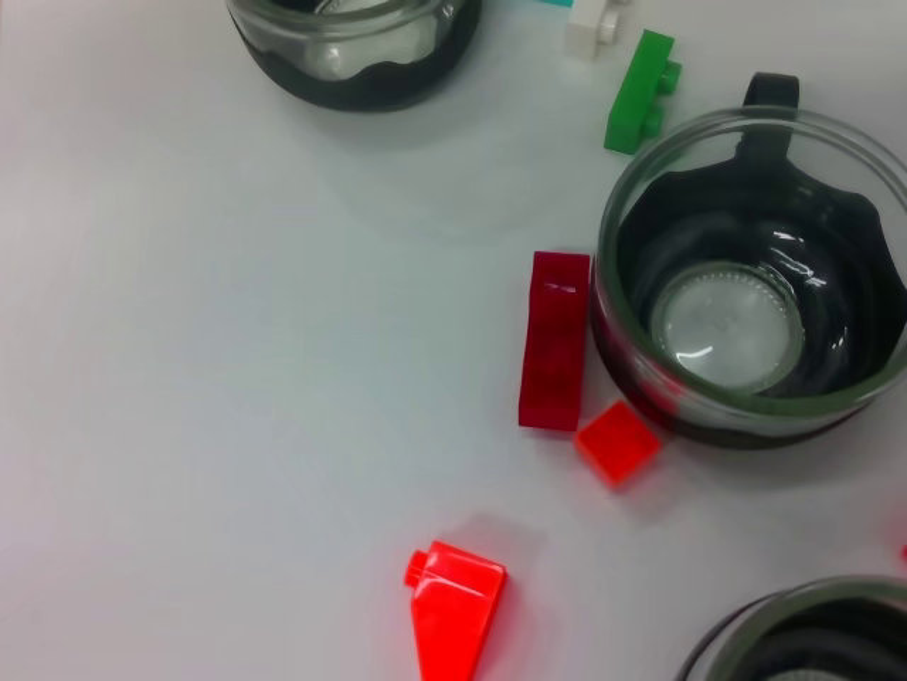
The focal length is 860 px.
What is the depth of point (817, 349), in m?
0.226
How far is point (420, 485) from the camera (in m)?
0.228
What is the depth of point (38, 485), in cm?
23.5
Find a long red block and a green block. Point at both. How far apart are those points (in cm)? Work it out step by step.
Long red block: pixel (458, 585), depth ~ 20.9 cm
Green block: pixel (634, 119), depth ~ 24.8 cm
Offset across the image ~ 13.3 cm
Depth offset = 24.8 - 20.9 = 3.9 cm
Straight-line distance = sqrt(offset across the image**2 + depth offset**2) = sqrt(13.3**2 + 3.9**2) = 13.9 cm
